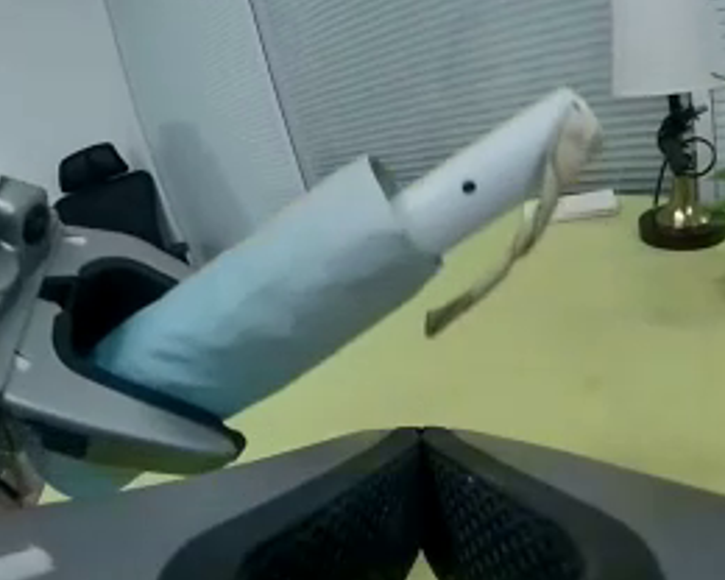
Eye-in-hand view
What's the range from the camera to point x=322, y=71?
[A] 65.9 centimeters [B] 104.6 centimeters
[B] 104.6 centimeters

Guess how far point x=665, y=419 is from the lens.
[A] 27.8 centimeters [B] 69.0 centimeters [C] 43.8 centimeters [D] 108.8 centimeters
[A] 27.8 centimeters

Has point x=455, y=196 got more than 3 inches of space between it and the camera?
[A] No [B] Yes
[B] Yes

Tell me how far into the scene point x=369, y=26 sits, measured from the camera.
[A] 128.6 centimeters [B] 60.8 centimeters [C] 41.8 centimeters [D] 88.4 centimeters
[D] 88.4 centimeters

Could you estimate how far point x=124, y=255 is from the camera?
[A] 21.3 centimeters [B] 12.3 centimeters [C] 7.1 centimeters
[A] 21.3 centimeters

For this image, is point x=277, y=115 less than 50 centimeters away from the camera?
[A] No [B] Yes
[A] No

